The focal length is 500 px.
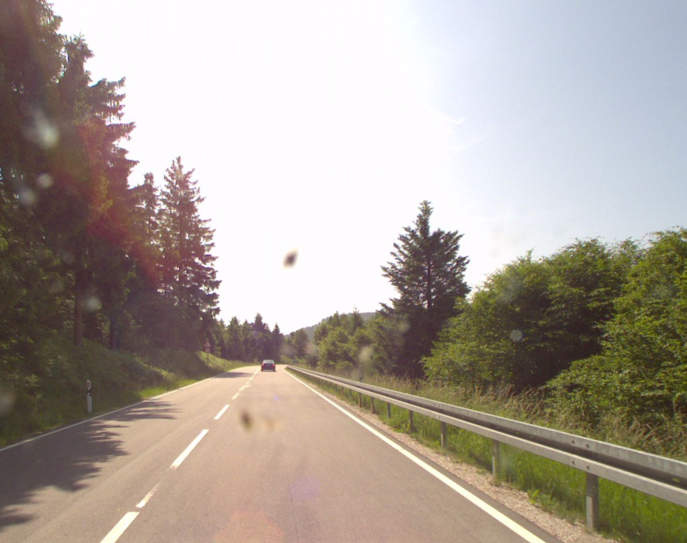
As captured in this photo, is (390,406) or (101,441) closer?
(101,441)

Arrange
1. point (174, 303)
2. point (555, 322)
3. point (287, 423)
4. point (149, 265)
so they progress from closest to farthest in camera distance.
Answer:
point (287, 423) < point (555, 322) < point (149, 265) < point (174, 303)

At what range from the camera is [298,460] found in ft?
23.7

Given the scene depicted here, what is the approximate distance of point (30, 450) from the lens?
7791 mm

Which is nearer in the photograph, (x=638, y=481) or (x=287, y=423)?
(x=638, y=481)

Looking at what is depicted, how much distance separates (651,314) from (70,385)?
1914cm

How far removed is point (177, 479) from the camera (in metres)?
5.88

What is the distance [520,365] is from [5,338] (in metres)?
18.3

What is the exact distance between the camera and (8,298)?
1307cm

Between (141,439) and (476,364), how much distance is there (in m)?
17.9

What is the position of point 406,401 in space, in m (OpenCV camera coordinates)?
(1.31, 2.75, 10.84)

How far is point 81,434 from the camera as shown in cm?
956

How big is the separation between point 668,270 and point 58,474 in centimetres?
1372

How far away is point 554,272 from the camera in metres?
22.6

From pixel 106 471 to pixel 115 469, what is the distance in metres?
0.15

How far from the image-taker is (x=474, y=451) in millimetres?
7794

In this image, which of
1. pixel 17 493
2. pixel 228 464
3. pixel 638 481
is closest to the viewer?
pixel 638 481

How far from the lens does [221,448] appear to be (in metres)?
7.96

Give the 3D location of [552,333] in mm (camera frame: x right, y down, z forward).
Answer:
(6973, 2225, 18510)

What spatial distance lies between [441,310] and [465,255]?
4602 millimetres

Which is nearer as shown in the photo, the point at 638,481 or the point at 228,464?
the point at 638,481

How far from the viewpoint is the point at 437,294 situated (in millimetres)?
37117

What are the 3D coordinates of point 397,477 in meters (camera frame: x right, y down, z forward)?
(0.68, 2.56, 6.21)
